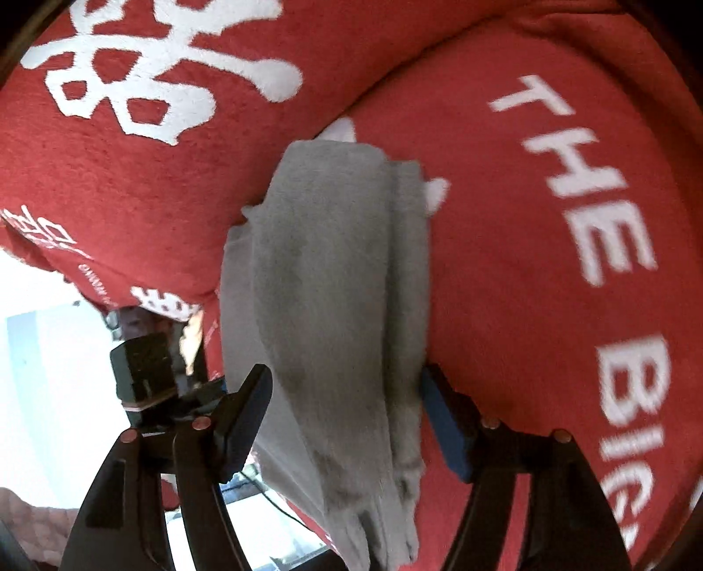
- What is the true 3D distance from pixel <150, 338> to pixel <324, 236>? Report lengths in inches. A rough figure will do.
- 10 in
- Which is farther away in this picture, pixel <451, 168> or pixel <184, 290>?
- pixel <184, 290>
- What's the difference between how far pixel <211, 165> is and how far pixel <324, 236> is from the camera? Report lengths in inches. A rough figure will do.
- 2 in
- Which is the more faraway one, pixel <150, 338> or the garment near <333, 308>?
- pixel <150, 338>
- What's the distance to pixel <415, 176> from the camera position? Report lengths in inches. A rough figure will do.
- 5 in
